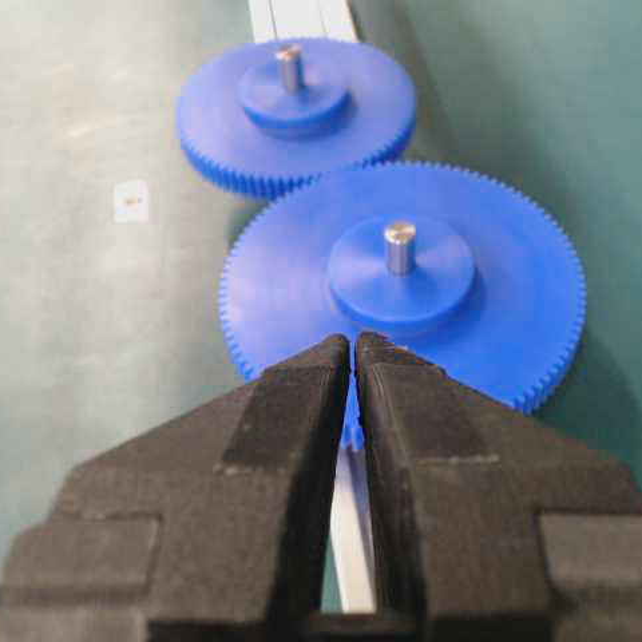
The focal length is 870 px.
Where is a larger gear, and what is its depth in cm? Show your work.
Position in the image: (507, 323)
Opposite edges: (227, 258), (585, 299)
Apparent size = √((585 - 227)² + (299 - 258)²) = 360 px
Physical size ≈ 14.8 cm
Depth = focal length × physical size / apparent size = 870 × 14.8 / 360 = 35.8 cm
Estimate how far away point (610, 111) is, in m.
0.501
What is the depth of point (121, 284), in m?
0.435
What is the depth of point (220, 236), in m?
0.453
